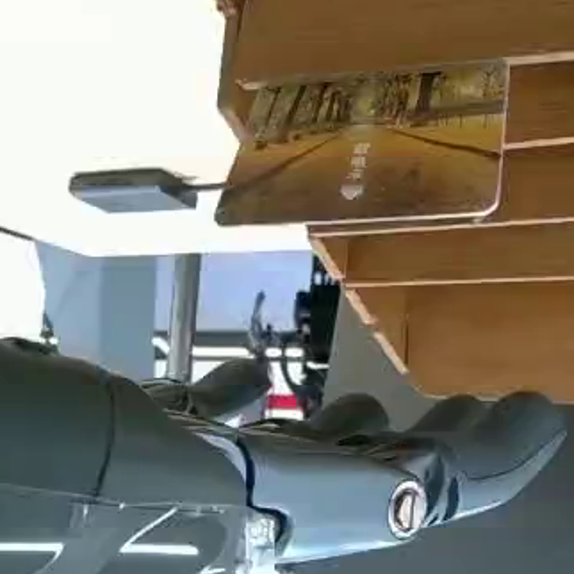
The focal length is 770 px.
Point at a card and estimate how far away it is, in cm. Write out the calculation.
Position in the image: (371, 147)
Endpoints: (240, 148), (502, 138)
Apparent size = √((502 − 240)² + (148 − 138)²) = 262 px
Real size ≈ 5.3 cm
Distance from the camera = focal length × real size / apparent size = 770 × 5.3 / 262 = 15.6 cm
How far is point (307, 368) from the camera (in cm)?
237.9
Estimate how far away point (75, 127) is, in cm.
42.4
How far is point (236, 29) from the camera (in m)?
0.177
